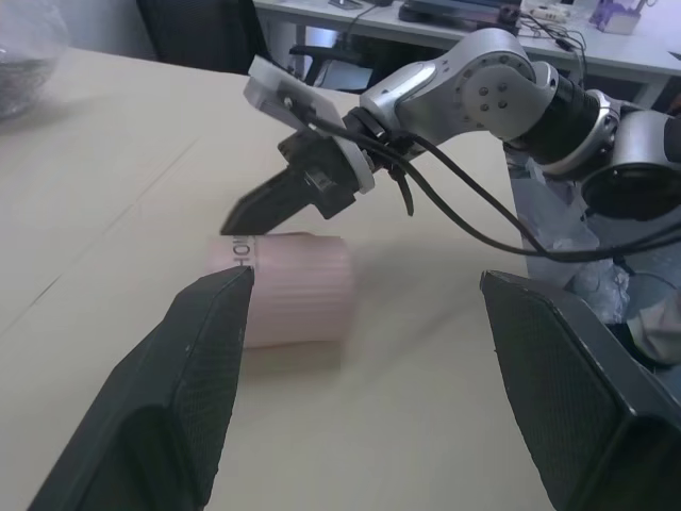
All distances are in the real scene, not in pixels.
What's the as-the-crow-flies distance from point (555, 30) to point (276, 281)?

130.3 centimeters

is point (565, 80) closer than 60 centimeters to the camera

Yes.

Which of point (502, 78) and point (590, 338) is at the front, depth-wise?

Point (590, 338) is closer to the camera.

